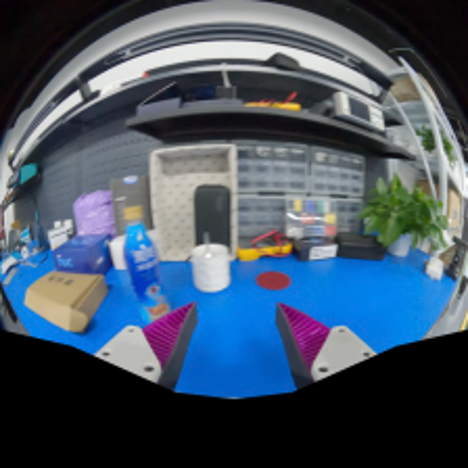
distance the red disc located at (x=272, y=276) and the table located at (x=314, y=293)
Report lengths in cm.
12.2 centimetres.
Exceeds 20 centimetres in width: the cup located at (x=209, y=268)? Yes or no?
No.
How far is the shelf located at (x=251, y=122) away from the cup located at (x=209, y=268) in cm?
47.2 centimetres.
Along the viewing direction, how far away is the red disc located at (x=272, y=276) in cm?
46.8 centimetres.
